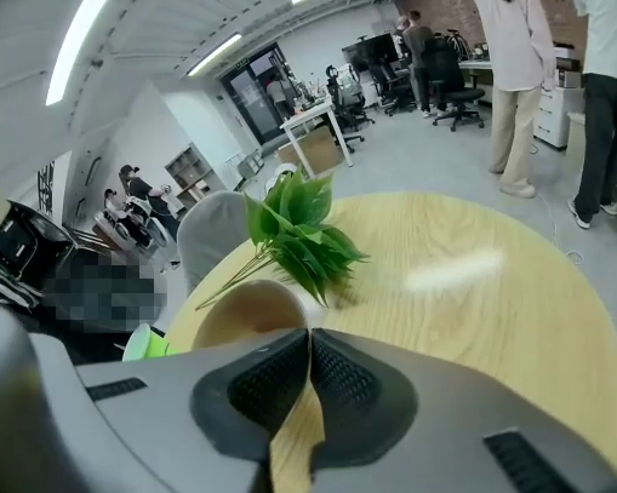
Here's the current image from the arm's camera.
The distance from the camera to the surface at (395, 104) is 299 cm.
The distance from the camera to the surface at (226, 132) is 368 cm.
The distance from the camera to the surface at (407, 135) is 207 cm.
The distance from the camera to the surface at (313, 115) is 164 cm.
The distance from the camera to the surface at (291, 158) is 214 cm.
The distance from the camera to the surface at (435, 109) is 210 cm.
